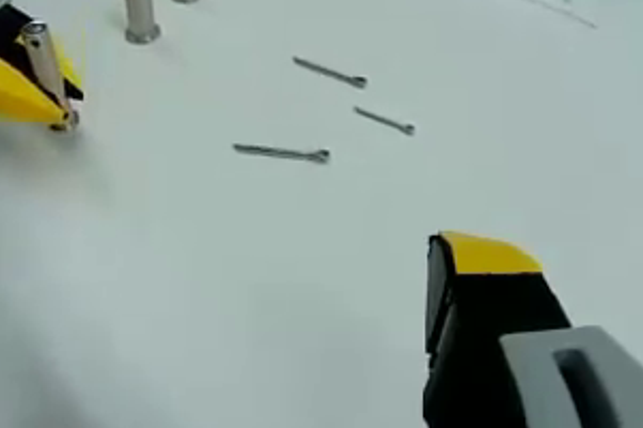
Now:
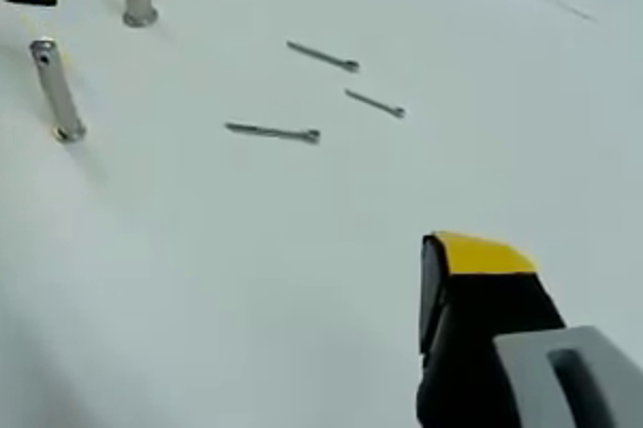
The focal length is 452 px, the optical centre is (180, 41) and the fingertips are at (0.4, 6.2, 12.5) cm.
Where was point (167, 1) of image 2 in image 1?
[170, 16]
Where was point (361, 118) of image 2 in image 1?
[370, 135]
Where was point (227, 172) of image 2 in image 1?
[234, 191]
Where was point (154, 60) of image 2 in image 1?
[159, 78]
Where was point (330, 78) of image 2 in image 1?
[337, 94]
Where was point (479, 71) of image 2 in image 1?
[485, 83]
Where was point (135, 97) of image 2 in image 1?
[140, 114]
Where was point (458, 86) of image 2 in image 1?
[465, 99]
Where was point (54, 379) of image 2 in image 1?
[53, 383]
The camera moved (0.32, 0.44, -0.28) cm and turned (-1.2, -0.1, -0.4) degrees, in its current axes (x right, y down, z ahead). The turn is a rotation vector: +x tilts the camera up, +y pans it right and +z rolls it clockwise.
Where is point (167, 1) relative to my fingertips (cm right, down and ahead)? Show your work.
Match in image 1: (170, 16)
Lens distortion: small
Corrected for the turn = (170, 16) rotated by (1.2, 0.1, 0.4) degrees = (171, 6)
Parallax in y = 6 - 1 = 5 px, too small to triangulate
Depth ≈ 36.9 cm
Right of the camera = (x - centre x) × depth / focal length = (167 - 180) × 36.9 / 452 = -1.1 cm
Down from the camera = (y - centre y) × depth / focal length = (1 - 41) × 36.9 / 452 = -3.3 cm
From the fingertips = (right, down, depth) - fingertips = (-1.1, -3.3, 36.9) - (0.4, 6.2, 12.5) = (-1.5, -9.5, 24.4) cm
If I closed now, would that point be between the fingertips? no
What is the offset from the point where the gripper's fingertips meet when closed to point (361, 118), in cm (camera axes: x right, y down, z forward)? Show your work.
Match in image 1: (370, 135)
Lens distortion: too large to triangulate
Depth ≈ 24.4 cm
Right of the camera ≈ 10.5 cm
Down from the camera ≈ 4.4 cm
From the fingertips = (right, down, depth) - fingertips = (10.5, 4.4, 24.4) - (0.4, 6.2, 12.5) = (10.1, -1.8, 11.9) cm
If I closed now, would that point be between the fingertips? no
